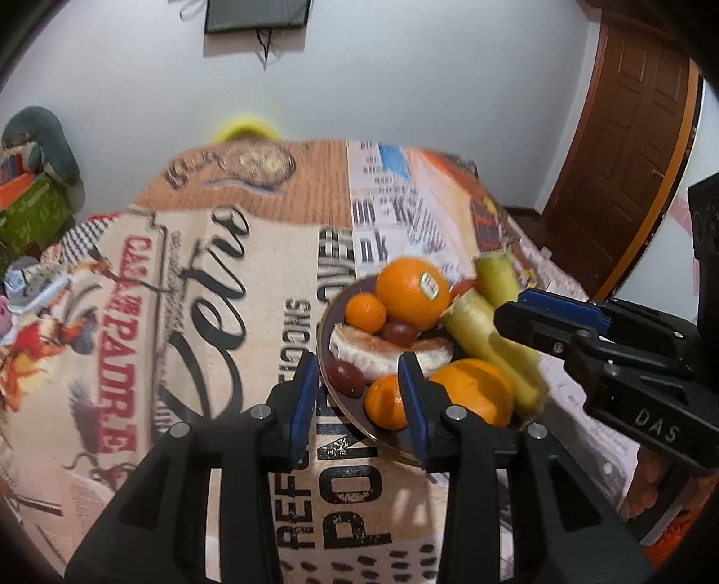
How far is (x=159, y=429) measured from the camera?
0.14 metres

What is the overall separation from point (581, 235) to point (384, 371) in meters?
2.17

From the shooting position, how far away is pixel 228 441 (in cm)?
6.2

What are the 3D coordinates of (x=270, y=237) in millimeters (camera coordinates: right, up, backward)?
(-104, 60, -306)

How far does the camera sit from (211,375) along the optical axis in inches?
7.18

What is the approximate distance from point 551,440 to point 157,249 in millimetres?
364

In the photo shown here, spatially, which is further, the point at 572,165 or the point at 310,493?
the point at 572,165

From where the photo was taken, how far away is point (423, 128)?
1.21 meters

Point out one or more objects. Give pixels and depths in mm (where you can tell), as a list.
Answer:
- wooden door (629, 148)
- dark red grape (344, 376): 176 mm
- plate (328, 317): 220 mm
- small mandarin (365, 310): 215 mm
- peeled pale fruit segment (386, 353): 196 mm
- printed newspaper-style cloth (215, 292): 231 mm

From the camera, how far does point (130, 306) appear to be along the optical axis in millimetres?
194

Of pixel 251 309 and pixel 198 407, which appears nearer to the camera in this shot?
pixel 198 407

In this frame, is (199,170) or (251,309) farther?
(199,170)

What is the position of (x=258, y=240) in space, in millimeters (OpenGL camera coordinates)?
(-116, 57, -298)

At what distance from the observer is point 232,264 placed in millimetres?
260

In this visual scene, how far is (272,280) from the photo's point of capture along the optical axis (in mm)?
265

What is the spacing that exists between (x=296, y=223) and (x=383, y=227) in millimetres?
112

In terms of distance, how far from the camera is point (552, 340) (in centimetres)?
9.6

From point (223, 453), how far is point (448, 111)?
154.5 cm
